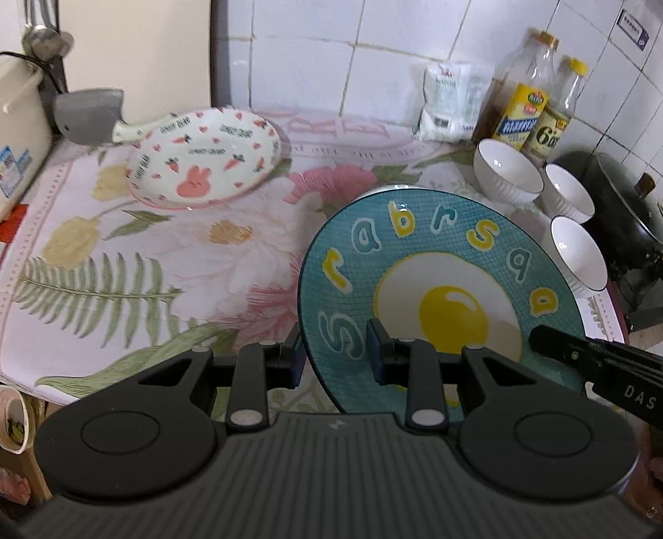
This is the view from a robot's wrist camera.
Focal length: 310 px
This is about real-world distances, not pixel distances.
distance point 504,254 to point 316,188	23.9 centimetres.
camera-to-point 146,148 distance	34.6 centimetres.
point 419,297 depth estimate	19.9 centimetres.
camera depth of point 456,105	43.0 centimetres.
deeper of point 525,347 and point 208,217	Point 208,217.
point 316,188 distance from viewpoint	37.7 centimetres.
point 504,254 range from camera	21.5 centimetres.
